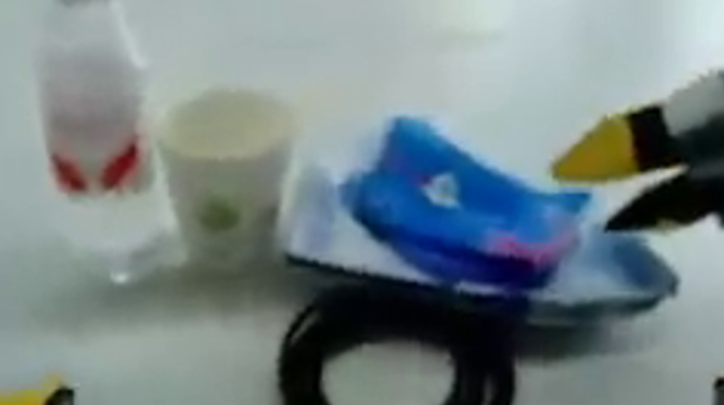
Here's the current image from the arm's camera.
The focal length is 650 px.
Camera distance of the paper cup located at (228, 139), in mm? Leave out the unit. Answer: 326
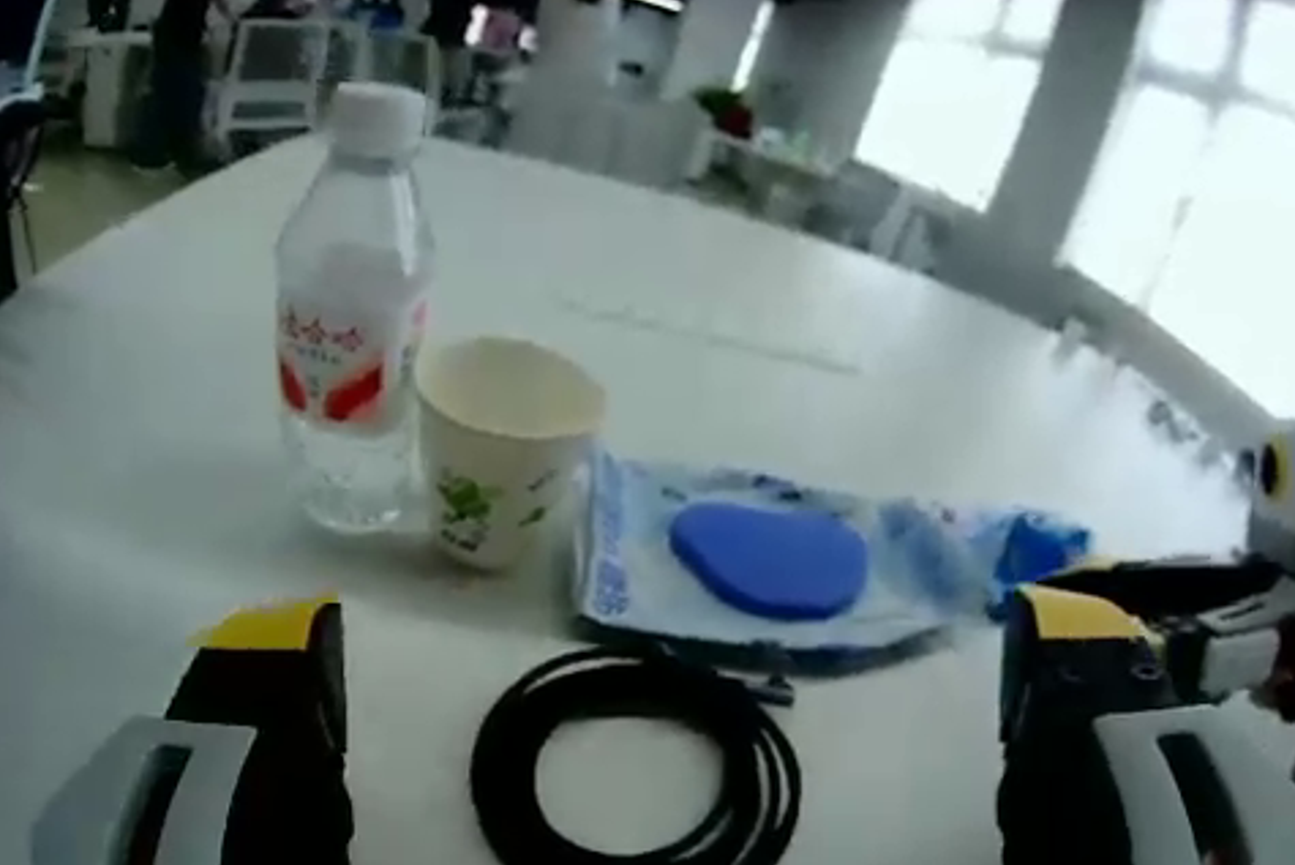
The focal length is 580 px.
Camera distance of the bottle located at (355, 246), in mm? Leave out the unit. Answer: 164
